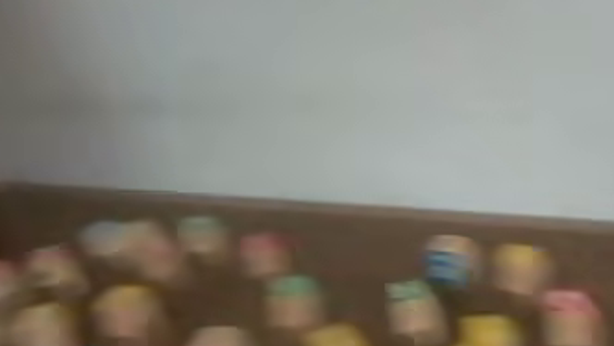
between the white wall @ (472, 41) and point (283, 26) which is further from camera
point (283, 26)

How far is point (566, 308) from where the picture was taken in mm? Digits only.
413

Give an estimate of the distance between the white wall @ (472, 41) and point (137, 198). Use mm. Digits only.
523

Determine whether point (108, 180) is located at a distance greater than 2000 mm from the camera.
No

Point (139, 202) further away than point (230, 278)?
Yes

